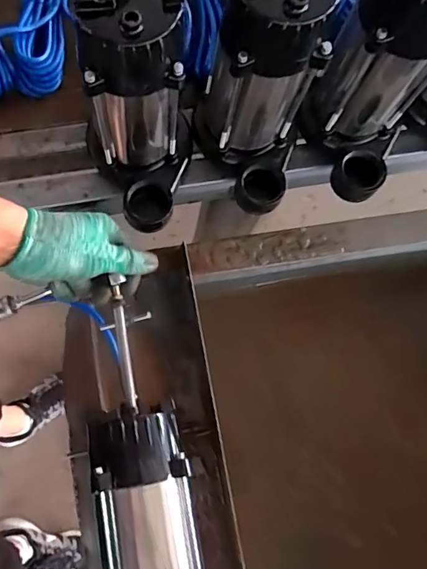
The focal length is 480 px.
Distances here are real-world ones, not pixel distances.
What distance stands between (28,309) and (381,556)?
0.92 m

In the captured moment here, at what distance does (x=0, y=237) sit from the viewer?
15.52 inches

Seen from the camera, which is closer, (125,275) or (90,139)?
(125,275)

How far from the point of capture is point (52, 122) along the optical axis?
1.962 feet

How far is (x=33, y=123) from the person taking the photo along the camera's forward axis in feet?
1.95

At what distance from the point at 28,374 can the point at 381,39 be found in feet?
3.64

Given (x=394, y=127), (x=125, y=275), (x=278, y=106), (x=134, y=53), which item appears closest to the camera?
(x=134, y=53)

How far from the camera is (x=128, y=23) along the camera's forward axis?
0.36 metres

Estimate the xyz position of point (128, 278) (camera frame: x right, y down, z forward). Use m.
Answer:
(-0.087, -0.006, 0.480)

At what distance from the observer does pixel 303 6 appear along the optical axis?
0.38m

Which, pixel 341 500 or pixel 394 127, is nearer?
pixel 394 127

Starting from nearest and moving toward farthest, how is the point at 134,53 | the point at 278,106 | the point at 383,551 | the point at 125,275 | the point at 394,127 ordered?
the point at 134,53, the point at 125,275, the point at 278,106, the point at 394,127, the point at 383,551

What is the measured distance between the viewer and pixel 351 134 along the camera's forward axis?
1.945ft

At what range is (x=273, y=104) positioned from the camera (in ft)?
1.74

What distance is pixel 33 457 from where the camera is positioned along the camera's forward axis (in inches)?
48.61

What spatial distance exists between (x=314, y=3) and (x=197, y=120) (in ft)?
0.71

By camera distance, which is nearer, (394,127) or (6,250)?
(6,250)

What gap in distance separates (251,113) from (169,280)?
0.21m

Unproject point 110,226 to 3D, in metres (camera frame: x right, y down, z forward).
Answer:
(-0.102, -0.057, 0.465)

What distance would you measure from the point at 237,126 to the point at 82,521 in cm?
45.5

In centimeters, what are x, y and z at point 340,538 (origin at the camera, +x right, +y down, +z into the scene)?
(17.2, 35.2, 70.3)

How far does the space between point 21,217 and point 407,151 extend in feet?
1.61

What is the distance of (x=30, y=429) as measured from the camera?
1.15m
